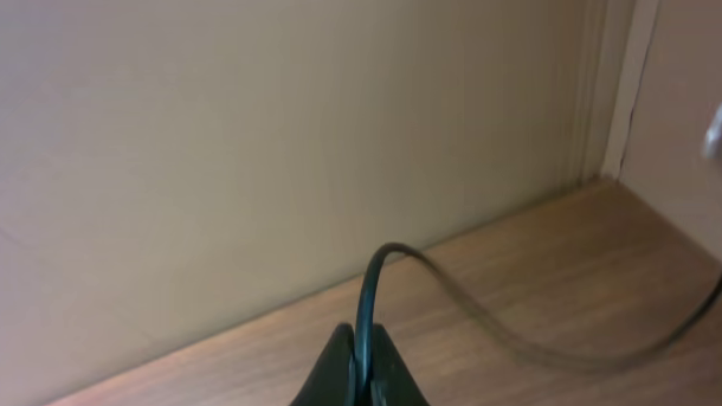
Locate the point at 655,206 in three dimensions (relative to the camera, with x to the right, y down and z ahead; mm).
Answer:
(418, 5, 539)

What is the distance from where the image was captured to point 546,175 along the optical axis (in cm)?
59.9

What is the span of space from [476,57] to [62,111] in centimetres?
43.2

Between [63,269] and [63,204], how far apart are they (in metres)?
0.106

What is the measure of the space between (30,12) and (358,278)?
48.4cm

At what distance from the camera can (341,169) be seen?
492mm

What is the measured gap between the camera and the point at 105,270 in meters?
0.496

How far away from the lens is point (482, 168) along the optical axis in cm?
55.5

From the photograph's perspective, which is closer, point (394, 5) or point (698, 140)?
point (394, 5)

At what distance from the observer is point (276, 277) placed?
0.587 metres

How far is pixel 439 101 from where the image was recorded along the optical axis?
18.29 inches

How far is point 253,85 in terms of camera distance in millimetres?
394

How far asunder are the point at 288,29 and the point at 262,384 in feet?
1.492

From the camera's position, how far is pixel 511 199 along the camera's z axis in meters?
0.613

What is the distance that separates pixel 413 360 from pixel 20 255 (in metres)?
0.492

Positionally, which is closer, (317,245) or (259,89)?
(259,89)

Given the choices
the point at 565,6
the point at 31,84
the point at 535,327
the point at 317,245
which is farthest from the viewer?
the point at 317,245

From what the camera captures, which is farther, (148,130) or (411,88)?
(411,88)

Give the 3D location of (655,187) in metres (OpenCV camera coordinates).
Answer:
(0.408, -0.021, 0.526)

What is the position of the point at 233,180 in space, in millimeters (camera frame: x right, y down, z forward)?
(-152, -27, 460)

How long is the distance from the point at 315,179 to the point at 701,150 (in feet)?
1.492

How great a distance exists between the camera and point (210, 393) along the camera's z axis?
0.545 m

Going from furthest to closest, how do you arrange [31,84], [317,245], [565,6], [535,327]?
1. [317,245]
2. [535,327]
3. [565,6]
4. [31,84]
